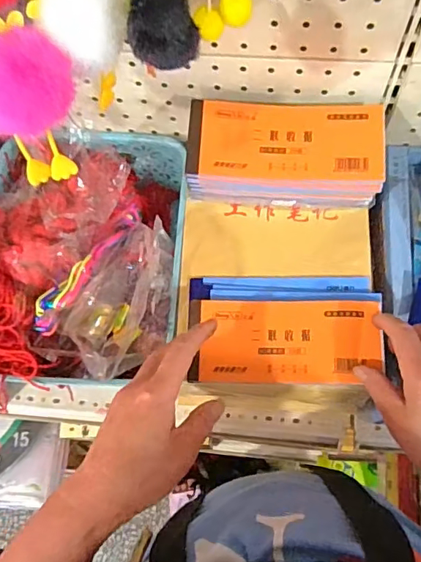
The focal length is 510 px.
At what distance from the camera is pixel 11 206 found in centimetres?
52.1

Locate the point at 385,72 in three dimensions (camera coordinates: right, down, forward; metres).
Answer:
(0.153, -0.179, 0.446)

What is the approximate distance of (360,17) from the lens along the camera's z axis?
397 millimetres

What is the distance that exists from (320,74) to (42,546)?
42.5 cm

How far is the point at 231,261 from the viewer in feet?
1.66

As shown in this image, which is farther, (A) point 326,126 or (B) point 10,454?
(B) point 10,454

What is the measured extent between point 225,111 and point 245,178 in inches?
2.61

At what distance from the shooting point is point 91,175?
52.0cm

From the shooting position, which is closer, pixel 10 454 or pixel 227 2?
pixel 227 2

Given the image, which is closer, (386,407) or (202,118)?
(386,407)

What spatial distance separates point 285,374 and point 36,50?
0.30 meters

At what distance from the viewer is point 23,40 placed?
0.926 feet

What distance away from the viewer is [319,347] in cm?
44.6

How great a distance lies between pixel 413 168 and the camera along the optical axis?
52.5 cm

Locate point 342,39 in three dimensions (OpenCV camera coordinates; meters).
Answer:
(0.107, -0.194, 0.418)

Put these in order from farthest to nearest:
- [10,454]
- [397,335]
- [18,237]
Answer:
[10,454] → [18,237] → [397,335]

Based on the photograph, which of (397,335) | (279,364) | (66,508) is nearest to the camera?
(66,508)

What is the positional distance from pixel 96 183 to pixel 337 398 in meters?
0.32

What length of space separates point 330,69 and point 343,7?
0.06m

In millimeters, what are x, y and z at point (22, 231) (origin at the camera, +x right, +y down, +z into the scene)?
(-181, -46, 506)

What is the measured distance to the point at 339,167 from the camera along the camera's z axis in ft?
1.47

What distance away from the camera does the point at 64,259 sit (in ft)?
1.62

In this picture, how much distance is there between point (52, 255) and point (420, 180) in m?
0.38
